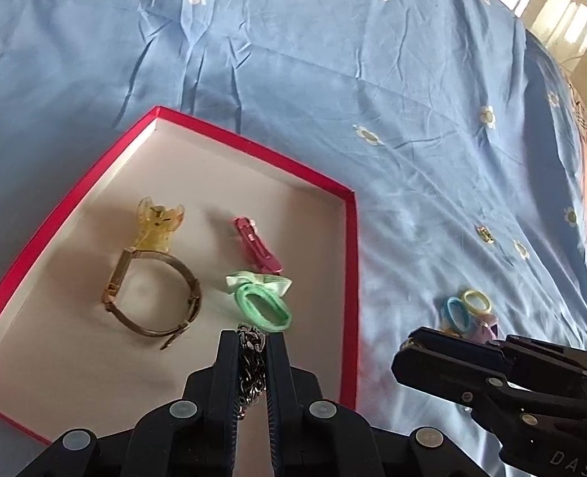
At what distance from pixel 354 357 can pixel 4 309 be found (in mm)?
215

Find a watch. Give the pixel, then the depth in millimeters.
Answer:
(153, 294), 206 millimeters

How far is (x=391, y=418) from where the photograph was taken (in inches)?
8.35

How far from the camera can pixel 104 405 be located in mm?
149

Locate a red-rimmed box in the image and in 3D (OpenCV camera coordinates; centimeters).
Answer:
(349, 244), at (4.8, 0.5, 29.9)

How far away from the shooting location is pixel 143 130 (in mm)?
280

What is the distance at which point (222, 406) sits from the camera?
78 mm

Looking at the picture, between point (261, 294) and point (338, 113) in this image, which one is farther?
point (338, 113)

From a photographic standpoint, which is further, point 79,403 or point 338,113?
point 338,113

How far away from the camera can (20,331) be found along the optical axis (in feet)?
0.481

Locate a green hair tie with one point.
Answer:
[263, 307]

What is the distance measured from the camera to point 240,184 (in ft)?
1.017

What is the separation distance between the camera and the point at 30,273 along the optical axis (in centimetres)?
16.1

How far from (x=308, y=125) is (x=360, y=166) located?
0.086m

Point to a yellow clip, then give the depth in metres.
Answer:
[156,221], 0.211 metres

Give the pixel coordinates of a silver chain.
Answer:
[250,368]

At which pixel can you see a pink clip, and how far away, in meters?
[258, 244], 0.261 meters

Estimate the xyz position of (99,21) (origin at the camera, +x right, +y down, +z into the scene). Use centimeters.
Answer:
(-24.1, -29.0, 33.6)

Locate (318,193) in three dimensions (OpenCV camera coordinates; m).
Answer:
(0.025, -0.045, 0.343)

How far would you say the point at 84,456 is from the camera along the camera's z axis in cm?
5.2

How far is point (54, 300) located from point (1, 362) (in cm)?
5.2

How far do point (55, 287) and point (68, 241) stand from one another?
0.035 meters

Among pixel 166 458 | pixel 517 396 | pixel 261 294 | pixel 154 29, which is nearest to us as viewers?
pixel 166 458
